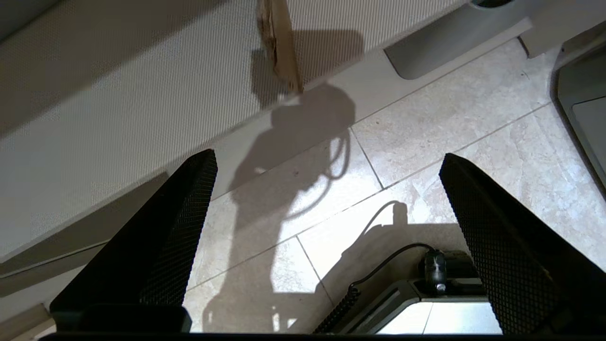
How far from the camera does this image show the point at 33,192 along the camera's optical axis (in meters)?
0.180

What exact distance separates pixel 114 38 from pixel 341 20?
12.7 cm

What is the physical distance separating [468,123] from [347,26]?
492mm

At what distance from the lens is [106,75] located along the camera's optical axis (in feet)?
0.571

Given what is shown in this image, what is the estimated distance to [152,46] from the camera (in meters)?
0.172

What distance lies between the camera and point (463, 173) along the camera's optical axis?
0.113 meters

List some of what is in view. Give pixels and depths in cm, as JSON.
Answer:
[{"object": "scrap", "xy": [279, 43], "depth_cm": 16.6}]

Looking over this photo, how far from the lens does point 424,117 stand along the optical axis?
57.2cm

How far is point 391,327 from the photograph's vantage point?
38.0cm

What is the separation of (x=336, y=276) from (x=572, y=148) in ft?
1.620

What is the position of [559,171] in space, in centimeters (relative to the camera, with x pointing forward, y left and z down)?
(56.3, -47.6, -0.5)

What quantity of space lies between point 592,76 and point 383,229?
40.0 cm

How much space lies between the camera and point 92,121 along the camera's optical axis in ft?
0.576

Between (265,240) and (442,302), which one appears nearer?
(442,302)

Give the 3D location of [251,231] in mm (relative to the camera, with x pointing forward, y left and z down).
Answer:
(588, 95, 108)

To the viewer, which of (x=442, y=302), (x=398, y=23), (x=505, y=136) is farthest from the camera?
(x=505, y=136)

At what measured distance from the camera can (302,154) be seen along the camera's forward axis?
0.567 meters

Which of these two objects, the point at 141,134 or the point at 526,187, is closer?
the point at 141,134
